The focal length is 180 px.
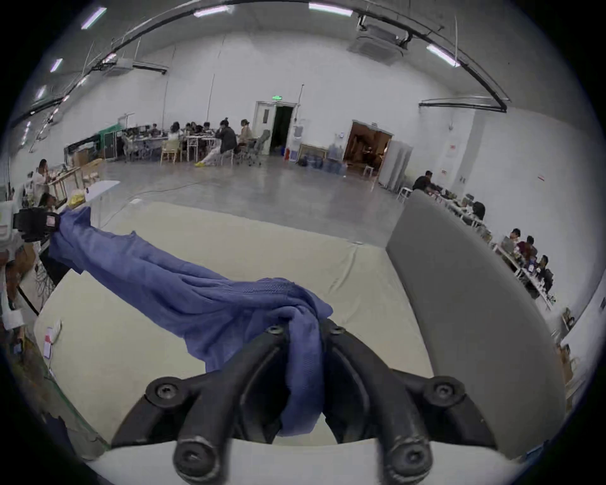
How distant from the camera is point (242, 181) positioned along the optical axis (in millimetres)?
3451

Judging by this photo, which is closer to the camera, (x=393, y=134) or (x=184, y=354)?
(x=184, y=354)

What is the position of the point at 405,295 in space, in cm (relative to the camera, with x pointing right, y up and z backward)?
(58.4, -29.8, -88.6)

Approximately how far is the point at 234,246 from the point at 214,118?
23.092 ft

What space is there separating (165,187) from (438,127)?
920.0 cm

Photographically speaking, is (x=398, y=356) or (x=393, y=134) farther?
(x=393, y=134)

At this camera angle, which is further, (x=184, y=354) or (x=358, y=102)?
(x=358, y=102)

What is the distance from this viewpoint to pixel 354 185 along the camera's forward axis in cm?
509.3

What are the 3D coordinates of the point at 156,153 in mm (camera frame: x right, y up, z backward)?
(-4944, 3013, -4203)

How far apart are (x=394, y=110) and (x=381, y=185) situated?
121.12 inches

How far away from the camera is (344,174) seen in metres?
5.769

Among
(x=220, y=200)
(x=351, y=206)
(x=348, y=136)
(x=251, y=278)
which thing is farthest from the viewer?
(x=348, y=136)

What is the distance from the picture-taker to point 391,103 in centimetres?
476.4

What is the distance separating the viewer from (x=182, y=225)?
3.292 ft

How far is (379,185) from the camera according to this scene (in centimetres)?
614.3

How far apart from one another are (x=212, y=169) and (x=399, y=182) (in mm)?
5947

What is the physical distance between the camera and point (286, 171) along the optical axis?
464.6 cm

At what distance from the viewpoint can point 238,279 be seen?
0.778 m

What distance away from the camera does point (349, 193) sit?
14.090 ft

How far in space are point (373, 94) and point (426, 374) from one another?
7.473 m

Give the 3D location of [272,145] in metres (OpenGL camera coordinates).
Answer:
(-1.187, 3.782, -6.240)

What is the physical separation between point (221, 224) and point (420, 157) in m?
7.810

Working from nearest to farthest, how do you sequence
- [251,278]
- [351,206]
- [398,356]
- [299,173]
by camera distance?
[398,356], [251,278], [351,206], [299,173]
